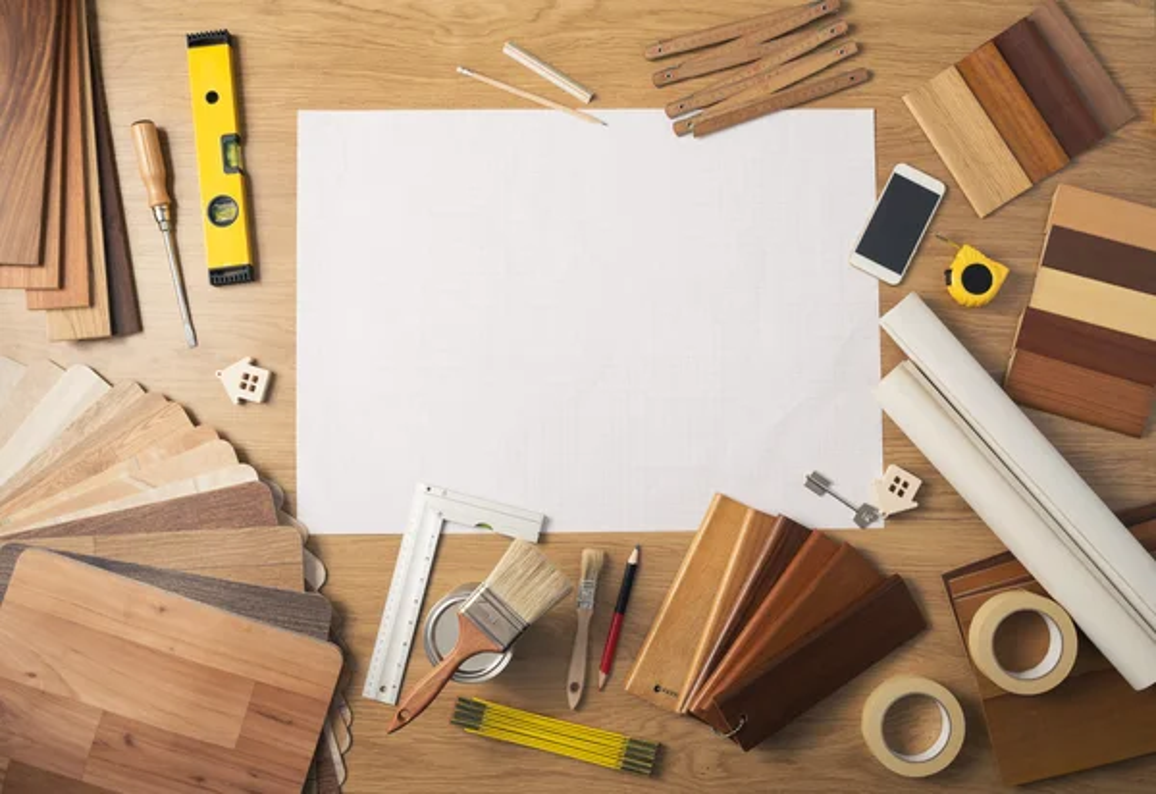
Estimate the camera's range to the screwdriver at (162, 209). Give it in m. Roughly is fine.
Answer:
Approximately 1.65 metres.
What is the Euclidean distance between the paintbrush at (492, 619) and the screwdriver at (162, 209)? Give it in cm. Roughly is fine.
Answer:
Approximately 57 centimetres.
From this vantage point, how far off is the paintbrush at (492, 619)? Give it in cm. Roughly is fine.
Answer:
Approximately 156 centimetres.
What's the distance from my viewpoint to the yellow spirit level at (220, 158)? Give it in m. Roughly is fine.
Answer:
Approximately 1.66 metres.
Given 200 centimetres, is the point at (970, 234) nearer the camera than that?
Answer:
Yes.
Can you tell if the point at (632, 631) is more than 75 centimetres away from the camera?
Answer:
Yes.
